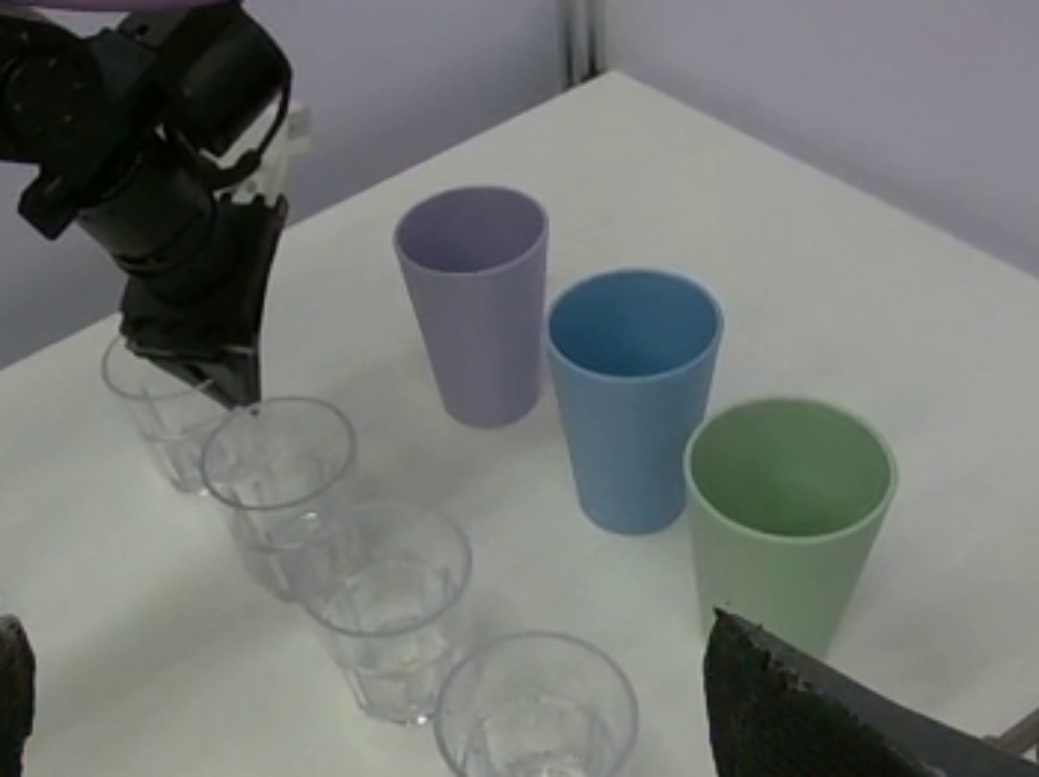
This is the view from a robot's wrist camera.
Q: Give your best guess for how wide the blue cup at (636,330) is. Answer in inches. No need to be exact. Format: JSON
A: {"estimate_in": 3}
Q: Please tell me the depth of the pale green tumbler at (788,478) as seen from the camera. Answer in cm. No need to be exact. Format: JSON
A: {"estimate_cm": 54}
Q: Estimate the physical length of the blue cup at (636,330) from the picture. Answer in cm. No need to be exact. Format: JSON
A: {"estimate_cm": 14}
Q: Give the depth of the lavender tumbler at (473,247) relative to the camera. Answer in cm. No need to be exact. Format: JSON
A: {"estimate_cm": 70}
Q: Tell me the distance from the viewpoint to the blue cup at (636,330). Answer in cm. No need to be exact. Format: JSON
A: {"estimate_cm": 62}
